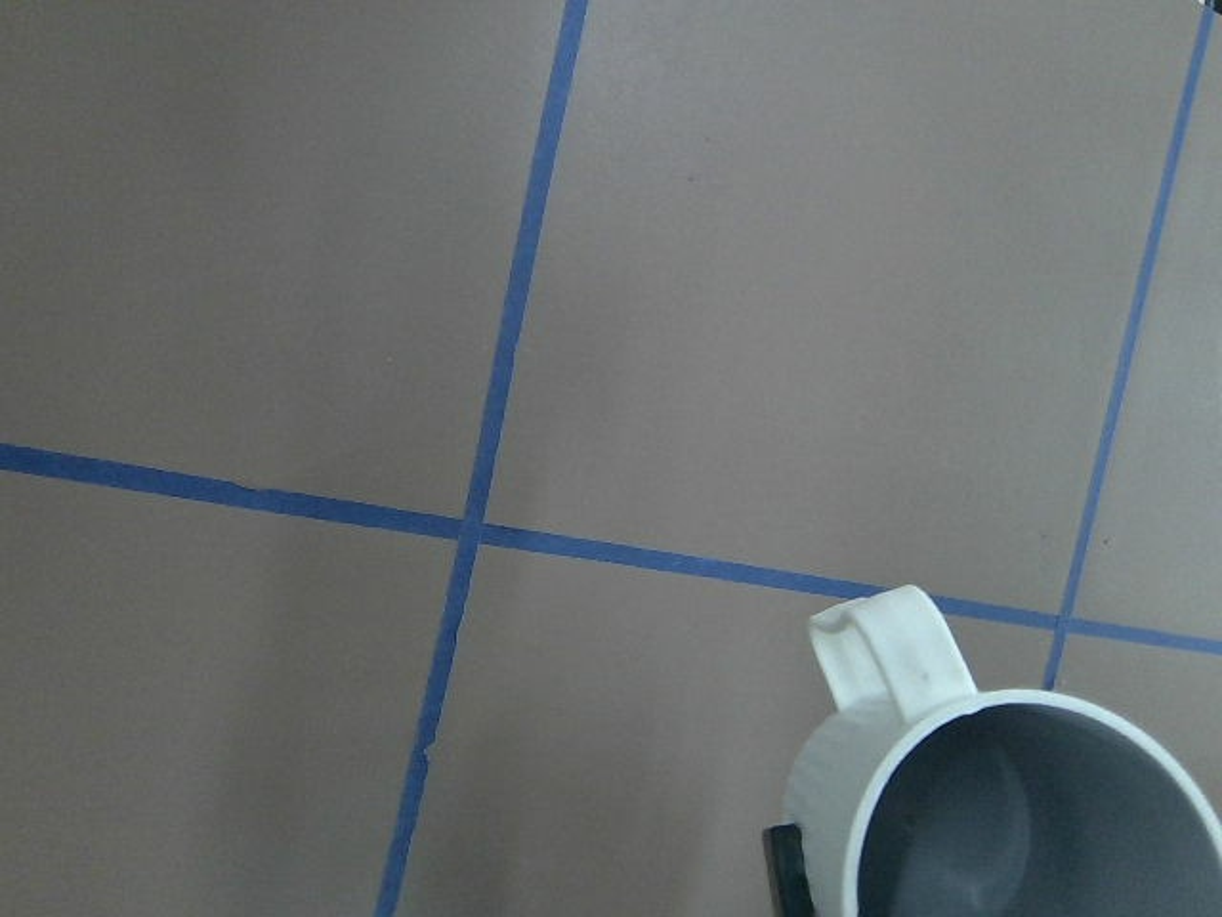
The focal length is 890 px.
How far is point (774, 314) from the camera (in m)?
0.46
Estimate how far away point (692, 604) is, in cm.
45.5
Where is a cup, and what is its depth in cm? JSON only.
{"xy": [1054, 793], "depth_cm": 22.0}
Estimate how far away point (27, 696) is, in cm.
34.3
